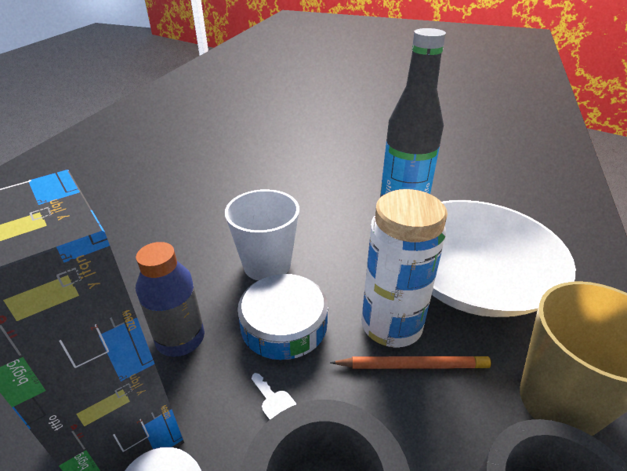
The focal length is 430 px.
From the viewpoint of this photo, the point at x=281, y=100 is 0.894 m away.
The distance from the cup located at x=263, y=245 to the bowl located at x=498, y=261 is 0.271 m.
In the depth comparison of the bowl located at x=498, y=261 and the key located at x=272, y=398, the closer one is the key.
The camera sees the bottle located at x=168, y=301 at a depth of 0.360 m.
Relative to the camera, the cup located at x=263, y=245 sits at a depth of 0.437 m.
